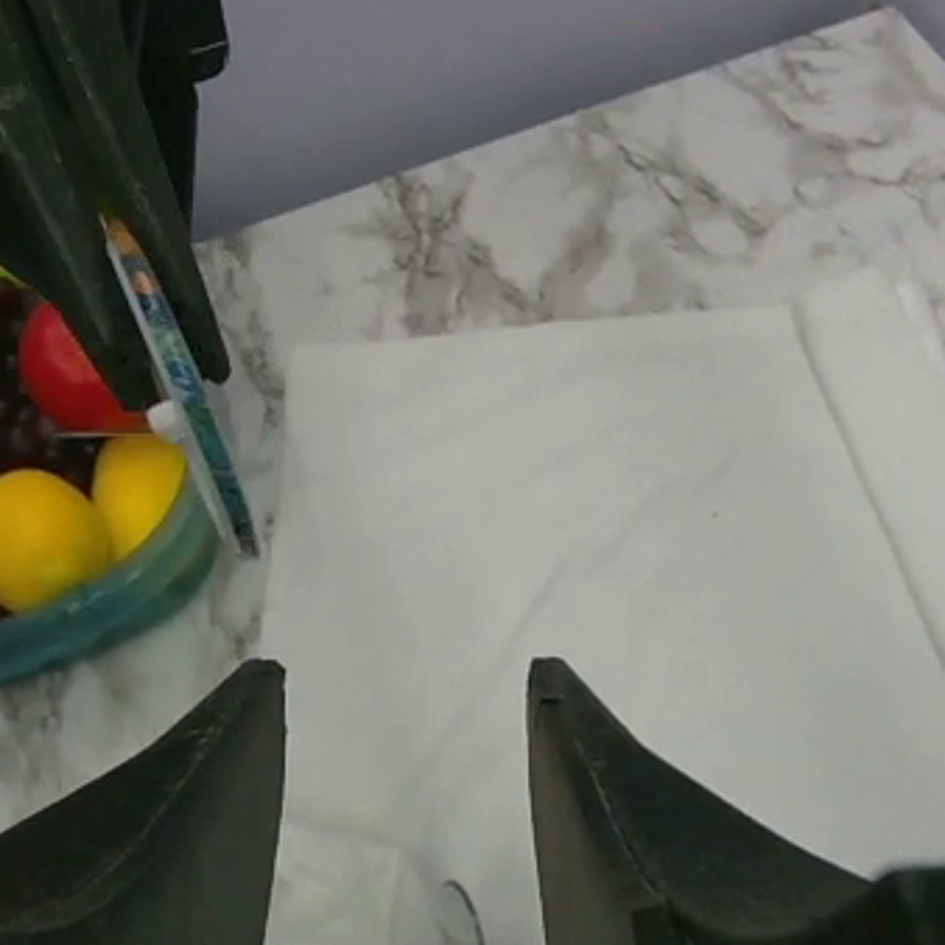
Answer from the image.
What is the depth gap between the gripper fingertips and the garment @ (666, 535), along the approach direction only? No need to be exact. approximately 28 centimetres
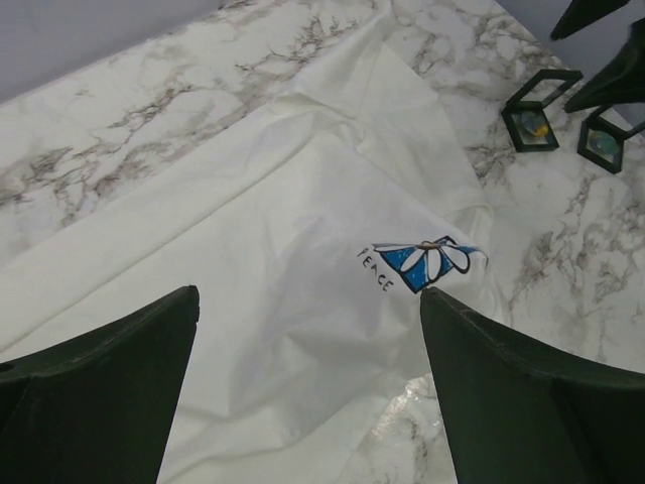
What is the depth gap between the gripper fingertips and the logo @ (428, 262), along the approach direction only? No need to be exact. approximately 8 centimetres
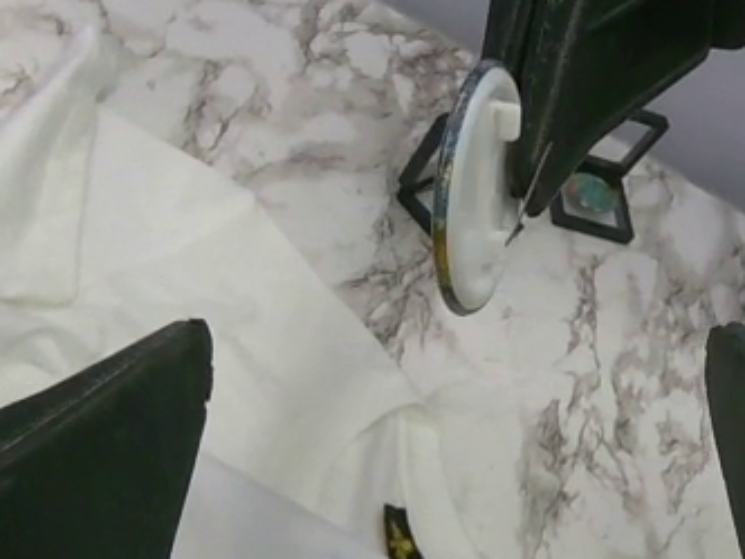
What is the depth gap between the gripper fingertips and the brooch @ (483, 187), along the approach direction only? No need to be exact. approximately 2 centimetres
